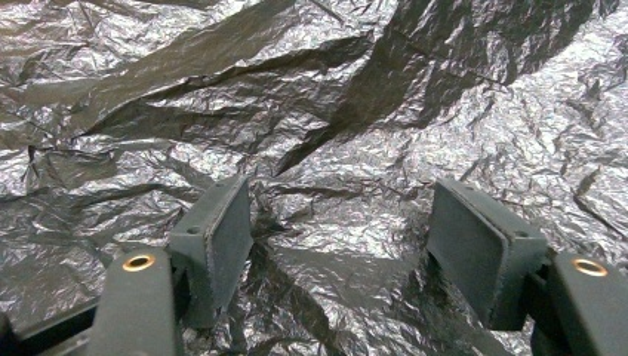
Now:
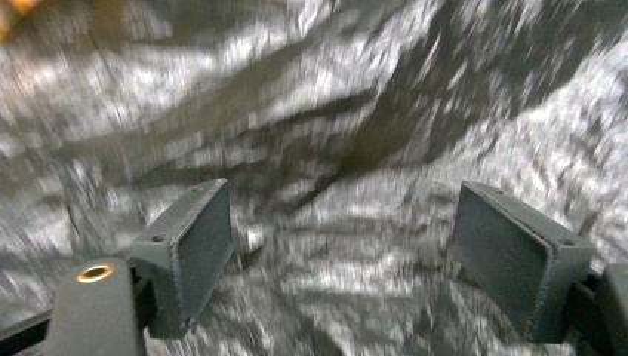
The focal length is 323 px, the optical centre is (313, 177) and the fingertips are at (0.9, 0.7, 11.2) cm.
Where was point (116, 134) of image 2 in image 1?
[89, 78]
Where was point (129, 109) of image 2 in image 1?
[105, 53]
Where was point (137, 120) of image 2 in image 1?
[113, 67]
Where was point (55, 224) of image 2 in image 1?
[10, 161]
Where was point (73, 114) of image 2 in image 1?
[41, 54]
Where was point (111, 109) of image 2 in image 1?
[85, 51]
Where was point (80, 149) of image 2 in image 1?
[48, 91]
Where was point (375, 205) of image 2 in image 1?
[365, 164]
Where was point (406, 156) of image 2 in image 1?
[400, 114]
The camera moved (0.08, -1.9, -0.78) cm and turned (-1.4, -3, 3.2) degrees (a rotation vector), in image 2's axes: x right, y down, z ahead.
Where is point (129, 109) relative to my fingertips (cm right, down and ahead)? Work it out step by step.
Match in image 1: (105, 53)
Lens distortion: small
With the camera's turn undone = (105, 53) rotated by (1.4, 3, -3.2) degrees = (120, 59)
Parallax in y = 59 - 109 = -50 px
Pixels from centre = 59 - 177 = -118 px
Depth = (focal length * move down - pixels from centre * move ahead) / parallax = (323 * (-1.9) - (-118) * (-0.78)) / (-50) = (-613.7 - 92.04) / (-50) = -705.74 / (-50) = 14.1 cm
Right of the camera = (x - centre x) * depth / focal length = (129 - 313) * 14.1 / 323 = -8.0 cm
Down from the camera = (y - centre y) * depth / focal length = (109 - 177) * 14.1 / 323 = -3.0 cm
Offset = (right, down, depth) - fingertips = (-8.0, -3.0, 14.1) - (0.9, 0.7, 11.2) = (-8.9, -3.7, 2.9) cm
Between the fingers? no
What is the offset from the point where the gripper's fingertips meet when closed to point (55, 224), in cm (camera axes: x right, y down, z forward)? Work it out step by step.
Match in image 1: (10, 161)
Lens distortion: small
With the camera's turn undone = (10, 161) rotated by (1.4, 3, -3.2) degrees = (39, 170)
Parallax in y = 170 - 224 = -54 px
Pixels from centre = 170 - 177 = -7 px
Depth = (focal length * move down - pixels from centre * move ahead) / parallax = (323 * (-1.9) - (-7) * (-0.78)) / (-54) = (-613.7 - 5.46) / (-54) = -619.16 / (-54) = 11.5 cm
Right of the camera = (x - centre x) * depth / focal length = (55 - 313) * 11.5 / 323 = -9.2 cm
Down from the camera = (y - centre y) * depth / focal length = (224 - 177) * 11.5 / 323 = 1.7 cm
Offset = (right, down, depth) - fingertips = (-9.2, 1.7, 11.5) - (0.9, 0.7, 11.2) = (-10.1, 1.0, 0.3) cm
Between the fingers? no
